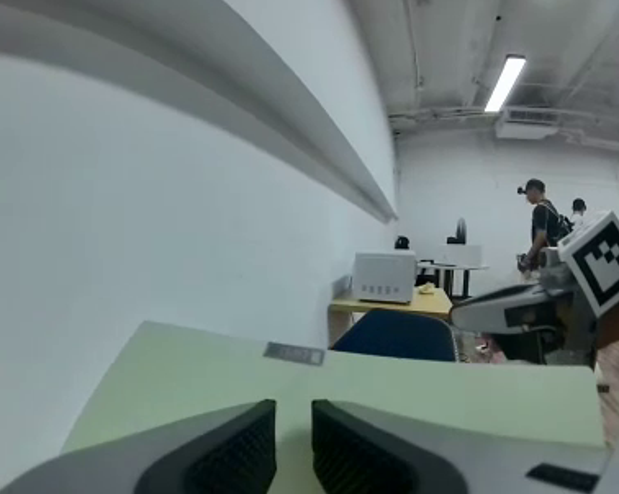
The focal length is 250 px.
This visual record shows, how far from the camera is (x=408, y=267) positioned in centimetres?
115.8

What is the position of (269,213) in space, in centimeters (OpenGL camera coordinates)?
(-12.2, 10.5, -75.6)

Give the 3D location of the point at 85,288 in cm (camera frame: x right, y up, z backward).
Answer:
(-32.1, -5.0, -27.1)

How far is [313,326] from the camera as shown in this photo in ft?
3.501

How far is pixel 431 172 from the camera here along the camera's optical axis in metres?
4.144

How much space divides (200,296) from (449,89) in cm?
397.6

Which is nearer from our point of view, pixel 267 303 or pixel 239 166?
pixel 239 166

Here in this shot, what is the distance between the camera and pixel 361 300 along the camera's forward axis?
4.180ft

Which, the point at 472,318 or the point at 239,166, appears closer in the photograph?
the point at 472,318

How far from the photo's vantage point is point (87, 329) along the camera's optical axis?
0.865 feet

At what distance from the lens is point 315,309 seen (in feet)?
3.583

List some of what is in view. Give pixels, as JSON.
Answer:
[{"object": "green sheet", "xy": [249, 365]}]

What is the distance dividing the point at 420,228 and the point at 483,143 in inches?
76.76

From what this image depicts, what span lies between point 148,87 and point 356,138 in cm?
99.9

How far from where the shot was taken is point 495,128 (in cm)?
372.6

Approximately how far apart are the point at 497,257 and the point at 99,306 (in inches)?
189.84

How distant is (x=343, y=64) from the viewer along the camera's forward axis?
105.1 cm

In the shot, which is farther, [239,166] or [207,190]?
[239,166]
